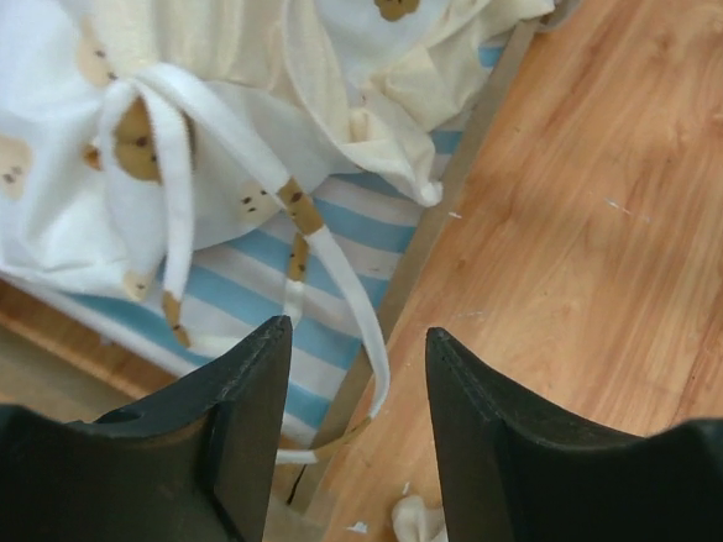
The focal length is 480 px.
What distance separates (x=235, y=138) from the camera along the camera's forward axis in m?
0.172

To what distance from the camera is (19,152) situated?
19.7cm

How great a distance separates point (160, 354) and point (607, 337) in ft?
1.066

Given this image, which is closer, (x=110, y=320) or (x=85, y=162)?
(x=85, y=162)

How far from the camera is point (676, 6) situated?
482 mm

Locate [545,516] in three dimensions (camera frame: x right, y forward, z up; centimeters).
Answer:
(2.3, 5.9, -3.0)

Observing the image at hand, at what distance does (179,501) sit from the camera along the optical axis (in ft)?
0.206

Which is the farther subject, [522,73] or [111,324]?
[522,73]

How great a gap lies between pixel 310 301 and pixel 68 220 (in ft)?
0.451

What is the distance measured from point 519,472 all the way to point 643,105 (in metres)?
0.489

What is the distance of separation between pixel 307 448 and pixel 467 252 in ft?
0.710

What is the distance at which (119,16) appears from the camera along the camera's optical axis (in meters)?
0.161

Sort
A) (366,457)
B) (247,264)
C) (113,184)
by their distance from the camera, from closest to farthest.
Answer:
(113,184), (247,264), (366,457)

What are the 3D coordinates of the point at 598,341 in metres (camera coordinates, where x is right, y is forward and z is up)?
(0.186, 0.377, -0.055)

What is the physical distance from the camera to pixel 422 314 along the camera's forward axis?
15.13 inches

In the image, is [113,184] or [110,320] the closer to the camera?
[113,184]

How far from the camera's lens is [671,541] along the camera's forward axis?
38 mm

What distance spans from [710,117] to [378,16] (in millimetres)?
359

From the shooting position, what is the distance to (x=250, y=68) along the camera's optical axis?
0.670 feet

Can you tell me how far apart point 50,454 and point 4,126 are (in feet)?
0.668

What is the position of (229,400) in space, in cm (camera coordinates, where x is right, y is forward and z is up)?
(-2.3, 8.3, -2.2)

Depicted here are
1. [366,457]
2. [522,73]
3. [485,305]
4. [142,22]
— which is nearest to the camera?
[142,22]

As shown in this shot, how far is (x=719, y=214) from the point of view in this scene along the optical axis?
41.1 centimetres
